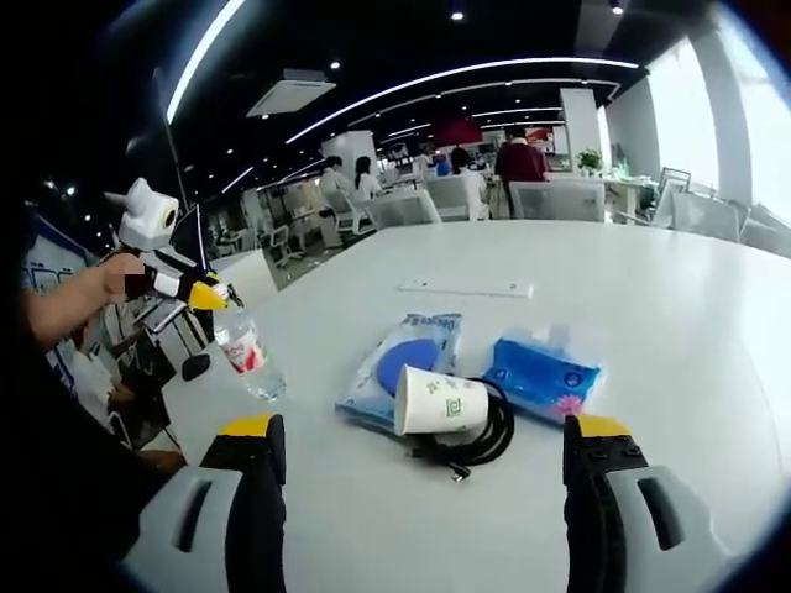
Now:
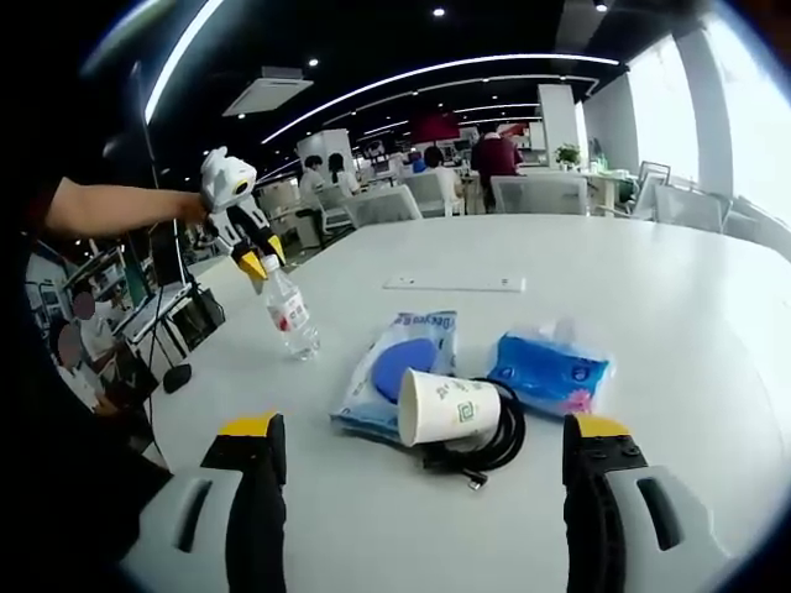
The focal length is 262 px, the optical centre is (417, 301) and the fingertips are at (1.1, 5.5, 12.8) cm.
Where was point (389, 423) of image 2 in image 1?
[388, 415]
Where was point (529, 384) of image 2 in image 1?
[520, 387]
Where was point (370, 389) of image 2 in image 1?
[374, 383]
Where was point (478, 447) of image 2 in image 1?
[465, 442]
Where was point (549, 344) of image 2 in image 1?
[543, 349]
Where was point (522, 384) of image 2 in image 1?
[513, 386]
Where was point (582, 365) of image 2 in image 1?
[575, 371]
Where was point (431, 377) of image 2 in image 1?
[426, 374]
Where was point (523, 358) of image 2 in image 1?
[517, 362]
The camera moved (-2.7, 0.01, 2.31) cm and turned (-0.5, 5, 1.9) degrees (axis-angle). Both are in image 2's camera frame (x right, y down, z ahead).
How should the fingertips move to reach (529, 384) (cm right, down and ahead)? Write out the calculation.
In image 1: (520, 387)
Lens distortion: small
With the camera's turn undone = (520, 387) rotated by (0.5, -5, -1.9) degrees = (497, 379)
Shift in x = 497 - 529 = -32 px
Pixels from centre = 497 - 417 = 80 px
Depth = (focal length * move right - pixels from centre * move ahead) / shift = (262 * (-2.7) - 80 * 2.31) / (-32) = (-707.4 - 184.8) / (-32) = -892.2 / (-32) = 27.9 cm
Right of the camera ≈ 13.3 cm
Down from the camera ≈ 9.9 cm
Offset = (right, down, depth) - fingertips = (13.3, 9.9, 27.9) - (1.1, 5.5, 12.8) = (12.2, 4.4, 15.1) cm
Would closing now pinch that exact spot? no
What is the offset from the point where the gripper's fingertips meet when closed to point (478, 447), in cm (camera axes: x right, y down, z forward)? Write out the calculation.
In image 1: (465, 442)
Lens distortion: noticeable, but triangulation still works here
With the camera's turn undone = (465, 442) rotated by (0.5, -5, -1.9) degrees = (446, 436)
Shift in x = 446 - 478 = -32 px
Pixels from centre = 446 - 417 = 29 px
Depth = (focal length * move right - pixels from centre * move ahead) / shift = (262 * (-2.7) - 29 * 2.31) / (-32) = (-707.4 - 66.99) / (-32) = -774.39 / (-32) = 24.2 cm
Right of the camera ≈ 6.6 cm
Down from the camera ≈ 15.6 cm
Offset = (right, down, depth) - fingertips = (6.6, 15.6, 24.2) - (1.1, 5.5, 12.8) = (5.5, 10.1, 11.4) cm
Would closing now pinch that exact spot? no
